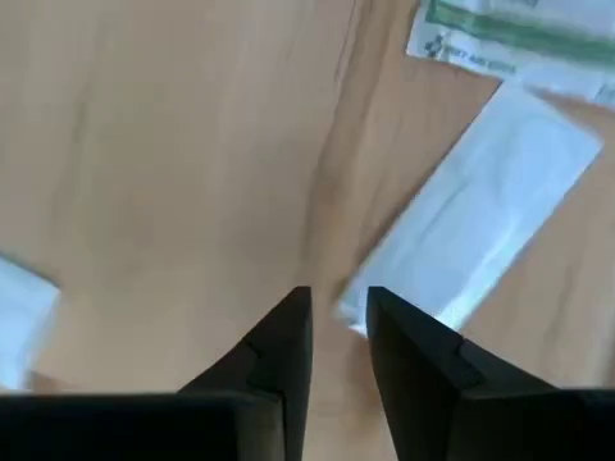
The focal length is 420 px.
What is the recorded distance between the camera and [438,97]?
0.410 ft

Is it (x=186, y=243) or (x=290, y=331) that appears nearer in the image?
(x=290, y=331)

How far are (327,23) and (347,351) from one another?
102 mm

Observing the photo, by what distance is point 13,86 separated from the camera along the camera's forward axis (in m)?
0.135

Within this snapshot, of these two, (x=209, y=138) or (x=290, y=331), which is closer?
(x=290, y=331)

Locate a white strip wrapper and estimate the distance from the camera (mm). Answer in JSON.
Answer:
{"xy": [470, 218], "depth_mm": 126}

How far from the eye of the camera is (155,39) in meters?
0.131

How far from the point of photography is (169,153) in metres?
0.132

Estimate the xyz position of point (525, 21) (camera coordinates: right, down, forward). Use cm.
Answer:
(6.4, -6.2, 12.1)

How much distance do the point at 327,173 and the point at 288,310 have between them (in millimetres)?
54

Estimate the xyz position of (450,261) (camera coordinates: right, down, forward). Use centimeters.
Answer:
(4.4, 1.0, 12.7)

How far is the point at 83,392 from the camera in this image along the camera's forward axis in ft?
0.470

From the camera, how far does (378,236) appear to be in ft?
0.422

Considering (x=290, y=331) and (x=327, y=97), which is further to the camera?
(x=327, y=97)

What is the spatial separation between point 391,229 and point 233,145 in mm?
56

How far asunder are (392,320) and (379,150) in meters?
0.062

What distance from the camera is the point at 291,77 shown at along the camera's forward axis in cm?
12.8

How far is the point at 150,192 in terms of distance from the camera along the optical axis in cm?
13.3
